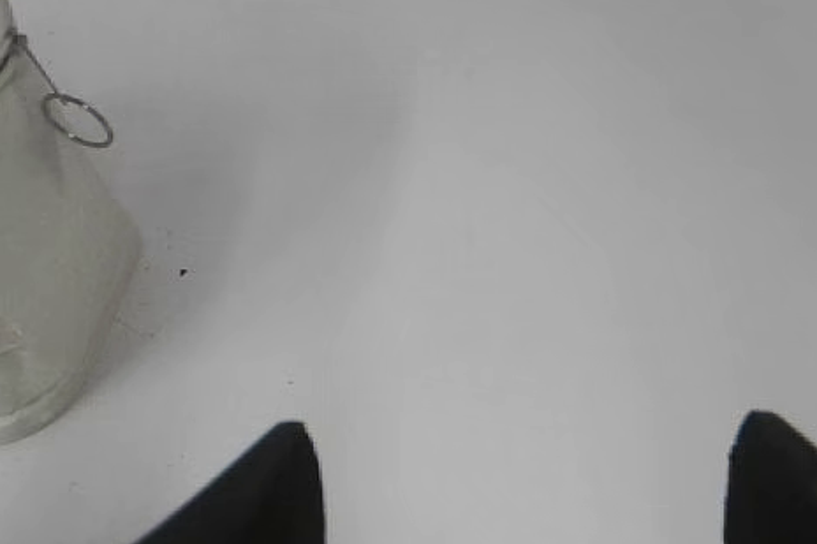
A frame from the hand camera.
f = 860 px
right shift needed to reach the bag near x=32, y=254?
No

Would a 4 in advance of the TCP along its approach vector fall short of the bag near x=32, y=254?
Yes

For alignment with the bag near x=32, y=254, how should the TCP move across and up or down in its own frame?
7.2 in to the left; 1.7 in down

